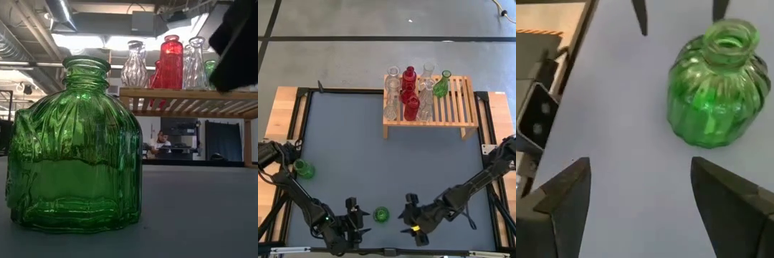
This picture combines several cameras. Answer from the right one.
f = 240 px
Input: The vase at (717, 85) sits on which side of the fingers, left or right?
Output: I'd say right.
Input: Looking at the wrist camera feed, what's the up/down separation between the vase at (717, 85) and the gripper's pointing line?
Output: Should be 32 millimetres up.
